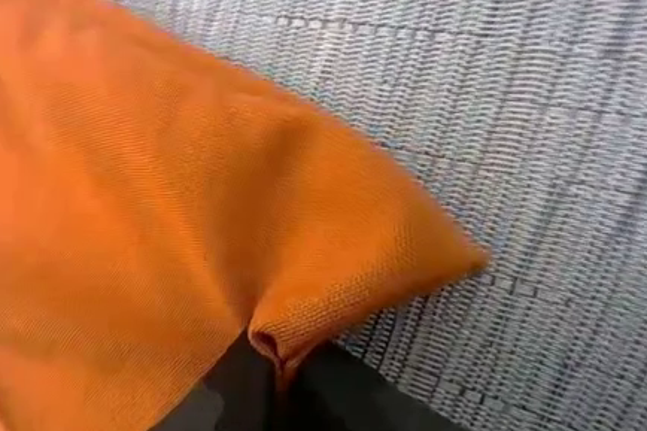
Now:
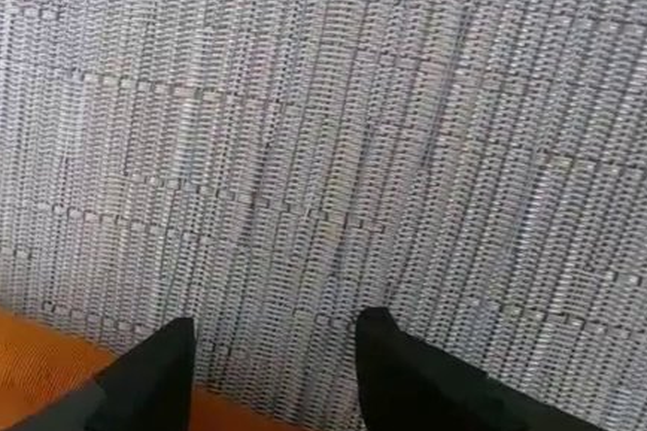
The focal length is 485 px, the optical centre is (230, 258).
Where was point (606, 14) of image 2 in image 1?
out of view
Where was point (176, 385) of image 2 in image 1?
on the gripper
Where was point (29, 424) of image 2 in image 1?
on the gripper
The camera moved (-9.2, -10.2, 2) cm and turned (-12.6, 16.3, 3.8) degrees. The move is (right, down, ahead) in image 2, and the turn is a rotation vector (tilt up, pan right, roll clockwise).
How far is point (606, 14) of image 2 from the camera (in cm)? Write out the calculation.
Match in image 1: out of view, so can't triangulate
Depth ~ 8.3 cm
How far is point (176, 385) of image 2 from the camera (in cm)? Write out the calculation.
Match in image 1: it moves with the camera, so can't triangulate
Depth ~ 8.6 cm
